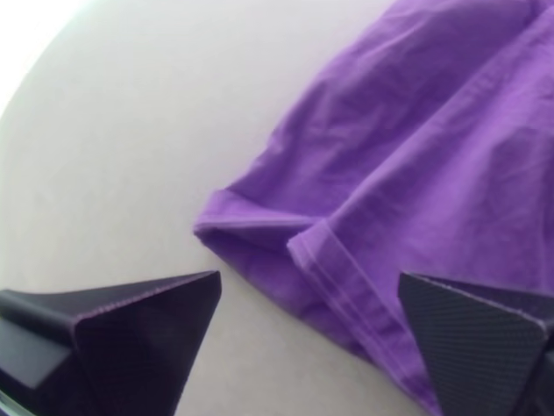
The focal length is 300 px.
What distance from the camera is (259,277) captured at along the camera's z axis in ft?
0.513

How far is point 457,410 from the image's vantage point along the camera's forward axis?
0.060m

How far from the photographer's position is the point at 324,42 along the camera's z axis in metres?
0.169

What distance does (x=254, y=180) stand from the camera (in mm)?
160

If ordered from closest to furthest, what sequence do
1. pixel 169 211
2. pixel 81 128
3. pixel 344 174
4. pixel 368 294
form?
pixel 368 294, pixel 344 174, pixel 169 211, pixel 81 128

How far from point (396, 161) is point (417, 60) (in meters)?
0.063

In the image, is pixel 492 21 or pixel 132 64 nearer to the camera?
pixel 492 21

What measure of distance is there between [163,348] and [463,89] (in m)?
0.179

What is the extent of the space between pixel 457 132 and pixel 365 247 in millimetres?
79

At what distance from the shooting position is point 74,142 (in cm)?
20.3

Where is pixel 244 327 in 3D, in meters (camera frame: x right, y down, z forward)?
(-0.019, 0.066, 0.159)

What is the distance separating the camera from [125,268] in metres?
0.178

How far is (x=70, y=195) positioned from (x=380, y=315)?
0.229 meters

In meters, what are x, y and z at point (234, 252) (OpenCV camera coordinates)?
(-0.023, 0.024, 0.160)

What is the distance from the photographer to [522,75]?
0.125m

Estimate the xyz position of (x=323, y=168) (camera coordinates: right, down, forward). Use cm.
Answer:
(2.4, -2.0, 15.4)

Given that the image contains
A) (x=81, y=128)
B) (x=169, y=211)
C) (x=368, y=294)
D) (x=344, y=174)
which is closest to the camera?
(x=368, y=294)

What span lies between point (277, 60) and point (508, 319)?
0.179m

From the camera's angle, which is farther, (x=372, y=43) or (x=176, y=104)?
(x=176, y=104)

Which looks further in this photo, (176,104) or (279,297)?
(176,104)

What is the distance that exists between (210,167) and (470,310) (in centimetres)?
15.0

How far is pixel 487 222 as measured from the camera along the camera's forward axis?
12.8cm

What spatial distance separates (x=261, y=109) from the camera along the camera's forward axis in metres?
0.171
